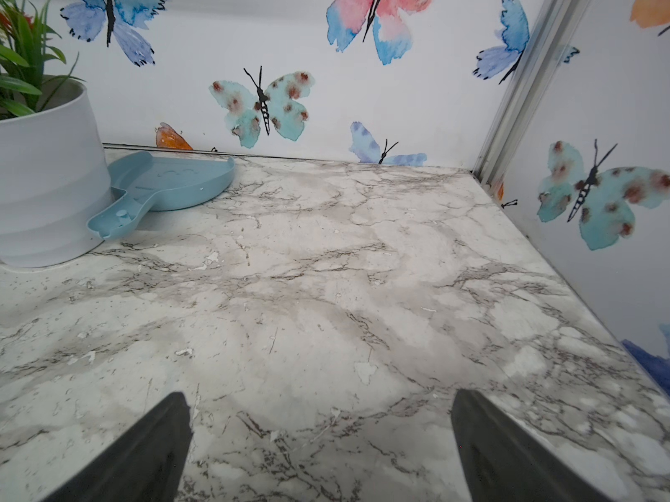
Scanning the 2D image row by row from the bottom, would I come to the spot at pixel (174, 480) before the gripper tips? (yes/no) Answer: Yes.
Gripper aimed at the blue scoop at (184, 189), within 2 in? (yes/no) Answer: no
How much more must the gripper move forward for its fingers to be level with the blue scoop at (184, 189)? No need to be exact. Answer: I'd say 23 cm.
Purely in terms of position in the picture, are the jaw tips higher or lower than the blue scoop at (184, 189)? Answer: The jaw tips are lower in the picture.
